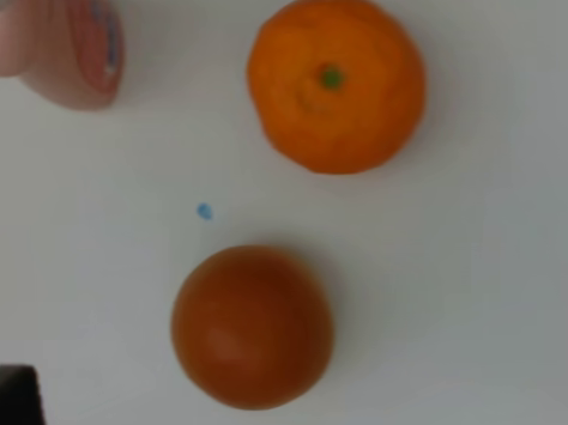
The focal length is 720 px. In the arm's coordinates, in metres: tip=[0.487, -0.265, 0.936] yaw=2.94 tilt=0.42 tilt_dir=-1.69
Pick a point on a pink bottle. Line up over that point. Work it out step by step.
Pink bottle: pixel (28, 20)
Where the gripper would land: (332, 291)
Gap right in the image ≈ -0.103 m
Gap up in the image ≈ 0.099 m
Image right, in the arm's axes = (cos(yaw), sin(yaw)) = (cos(2.94), sin(2.94)) = (-0.980, 0.200)
Image up, in the arm's axes = (-sin(yaw), cos(yaw)) = (-0.200, -0.980)
Move = gap right × image right + gap up × image up = -0.103 × (-0.980, 0.200) + 0.099 × (-0.200, -0.980) = (0.081, -0.118) m
New position = tip + move = (0.487, -0.265) + (0.081, -0.118) = (0.568, -0.383) m
Length of the move = √(0.081² + (-0.118)²) = 0.143 m
Lined up already (within 0.02 m)? 0.143 ≥ 0.02, so no
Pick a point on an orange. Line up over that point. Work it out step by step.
Orange: pixel (337, 77)
Where the gripper would land: (332, 291)
Gap right in the image ≈ 0.003 m
Gap up in the image ≈ 0.086 m
Image right, in the arm's axes = (cos(yaw), sin(yaw)) = (cos(2.94), sin(2.94)) = (-0.980, 0.200)
Image up, in the arm's axes = (-sin(yaw), cos(yaw)) = (-0.200, -0.980)
Move = gap right × image right + gap up × image up = 0.003 × (-0.980, 0.200) + 0.086 × (-0.200, -0.980) = (-0.020, -0.084) m
New position = tip + move = (0.487, -0.265) + (-0.020, -0.084) = (0.467, -0.349) m
Length of the move = √((-0.020)² + (-0.084)²) = 0.086 m
Lined up already (within 0.02 m)? 0.086 ≥ 0.02, so no
